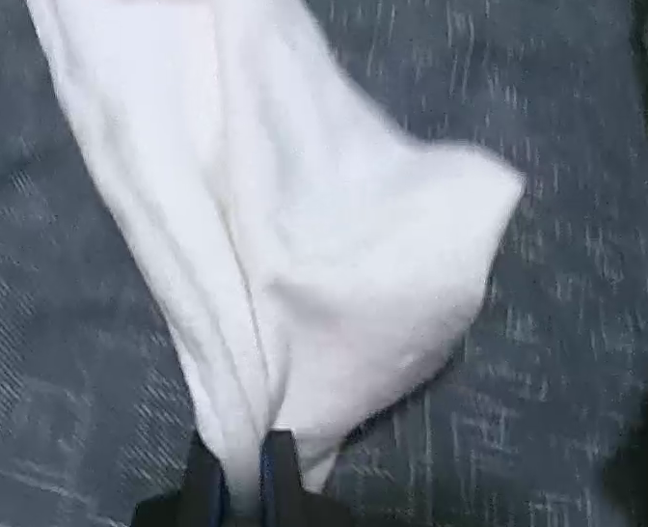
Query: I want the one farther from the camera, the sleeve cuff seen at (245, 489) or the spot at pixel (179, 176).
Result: the spot at pixel (179, 176)
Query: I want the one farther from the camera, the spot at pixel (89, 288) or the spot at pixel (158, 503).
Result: the spot at pixel (89, 288)
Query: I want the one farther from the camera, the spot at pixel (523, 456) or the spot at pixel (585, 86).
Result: the spot at pixel (585, 86)
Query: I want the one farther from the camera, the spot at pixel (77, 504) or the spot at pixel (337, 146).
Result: the spot at pixel (337, 146)
